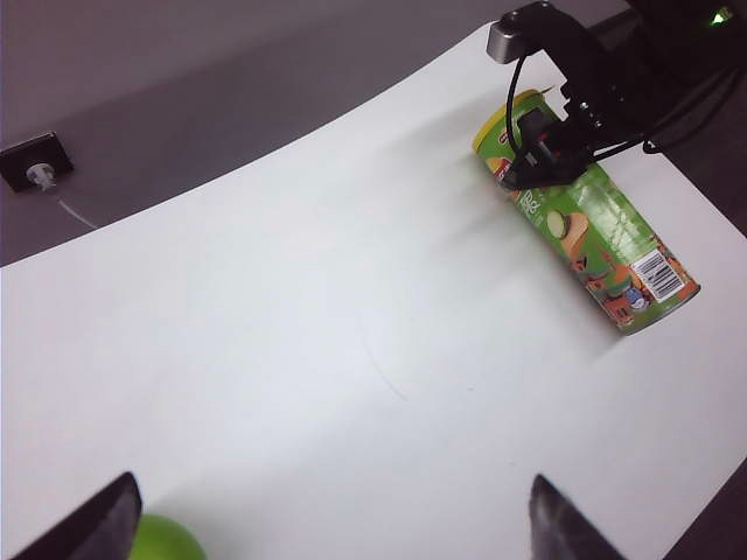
Input: Hey, can you tell whether the gripper is left or right of the apple at (165, 540) in this picture?
Output: Right
Input: To reach the chip can at (588, 226), which way would the apple at (165, 540) need to slide across the image, right or left?
Output: Right
Input: Would the fingertips stop short of the chip can at (588, 226) with the gripper advancing 200 mm? Return a boolean.
Output: True
Input: In this photo, which way must the apple at (165, 540) travel vertically to reach the chip can at (588, 226): up or down?
Output: Up
